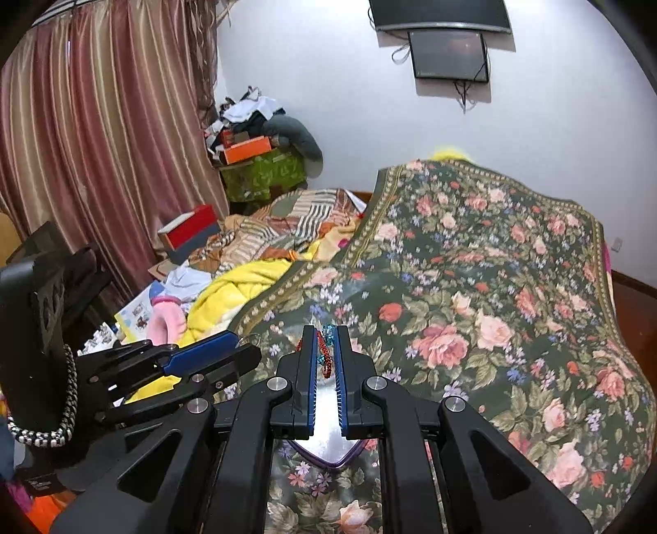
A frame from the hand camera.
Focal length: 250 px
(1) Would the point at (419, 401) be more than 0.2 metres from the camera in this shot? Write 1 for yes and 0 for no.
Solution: 0
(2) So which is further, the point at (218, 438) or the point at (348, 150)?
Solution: The point at (348, 150) is the farther one.
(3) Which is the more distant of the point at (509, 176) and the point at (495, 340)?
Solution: The farther one is the point at (509, 176).
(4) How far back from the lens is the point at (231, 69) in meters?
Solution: Looks like 1.464 metres.
